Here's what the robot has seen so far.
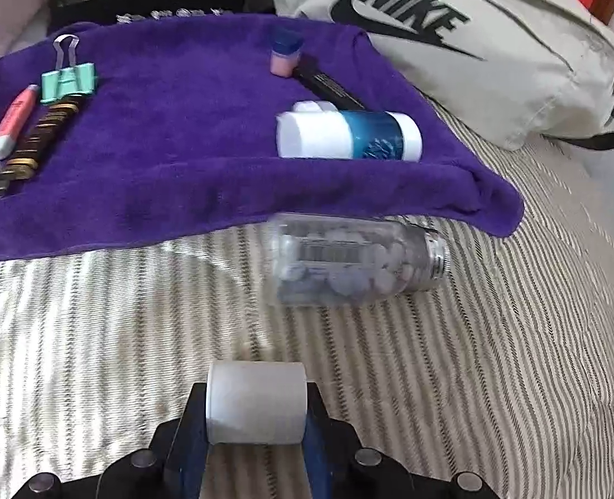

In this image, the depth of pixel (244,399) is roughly 0.09 m.
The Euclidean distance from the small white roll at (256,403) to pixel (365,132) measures 0.14 m.
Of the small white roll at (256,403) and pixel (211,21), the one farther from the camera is pixel (211,21).
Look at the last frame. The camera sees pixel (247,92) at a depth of 0.23 m.
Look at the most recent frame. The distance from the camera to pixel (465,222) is 0.21 m.
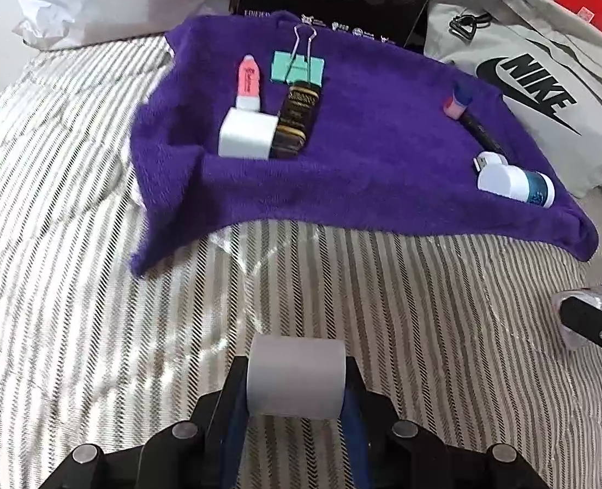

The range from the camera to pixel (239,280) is 0.16 m.
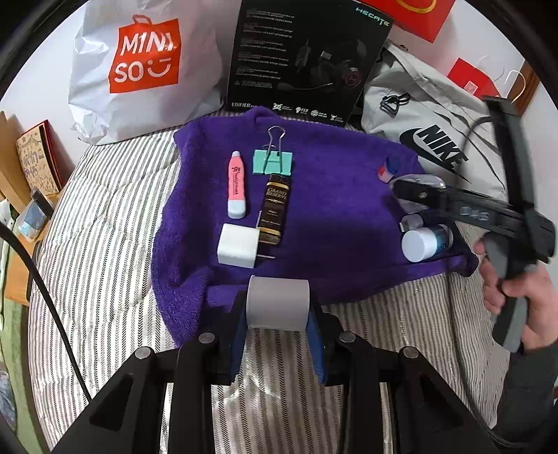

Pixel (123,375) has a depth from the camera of 0.05 m.
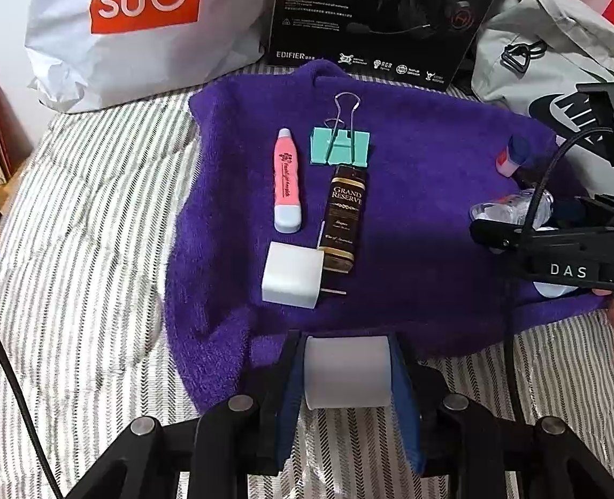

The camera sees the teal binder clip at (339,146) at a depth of 0.23 m.
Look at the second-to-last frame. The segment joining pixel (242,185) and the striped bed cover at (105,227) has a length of 0.15 m.
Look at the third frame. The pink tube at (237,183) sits 0.20 m from the camera.
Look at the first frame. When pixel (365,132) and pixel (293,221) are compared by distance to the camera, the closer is pixel (293,221).
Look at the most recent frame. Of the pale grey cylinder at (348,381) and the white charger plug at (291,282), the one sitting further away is the white charger plug.
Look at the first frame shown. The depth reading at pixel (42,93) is 0.19 m.
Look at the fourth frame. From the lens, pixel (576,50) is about 0.22 m away.
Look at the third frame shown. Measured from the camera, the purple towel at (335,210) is 0.22 m away.
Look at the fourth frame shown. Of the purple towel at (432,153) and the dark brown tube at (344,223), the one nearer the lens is the dark brown tube.
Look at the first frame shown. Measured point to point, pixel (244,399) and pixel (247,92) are 0.21 m apart.
